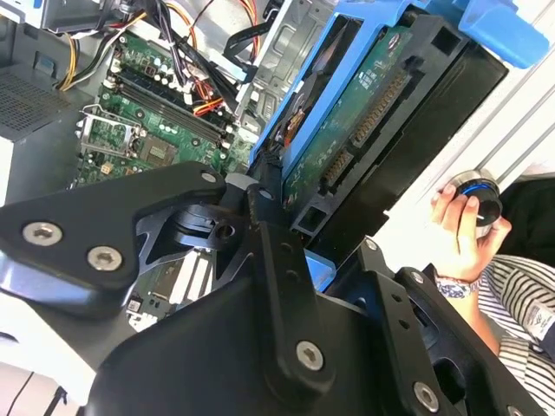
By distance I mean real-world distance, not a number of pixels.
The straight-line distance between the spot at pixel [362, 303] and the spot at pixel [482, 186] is 44.2 cm.
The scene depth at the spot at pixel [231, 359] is 6.2 cm.
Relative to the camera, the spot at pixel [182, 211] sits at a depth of 10.0 cm.
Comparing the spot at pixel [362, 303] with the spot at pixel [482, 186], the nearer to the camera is the spot at pixel [362, 303].
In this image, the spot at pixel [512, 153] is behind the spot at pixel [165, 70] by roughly 7.1 cm.
